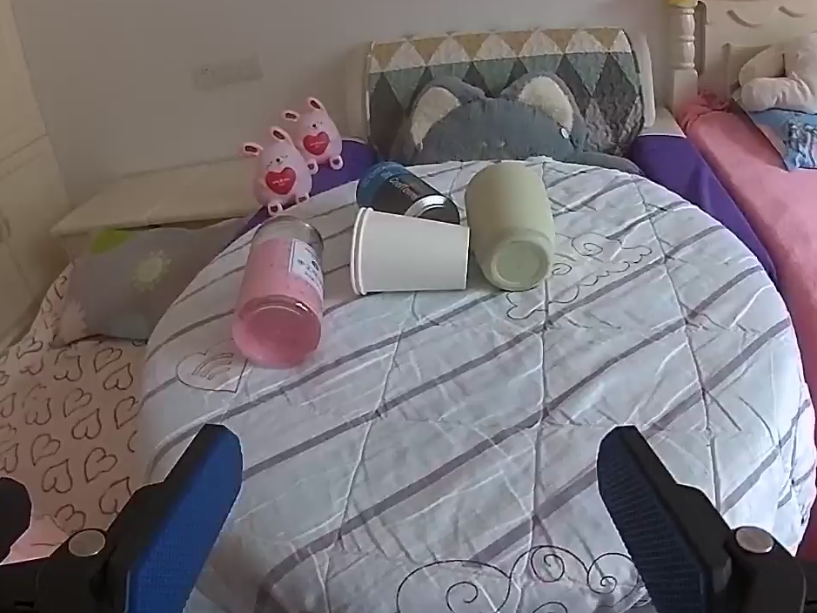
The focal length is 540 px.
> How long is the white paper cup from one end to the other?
Roughly 9.2cm.
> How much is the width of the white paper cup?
Best guess: 5.9cm.
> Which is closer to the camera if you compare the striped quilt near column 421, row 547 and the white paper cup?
The striped quilt, I think.
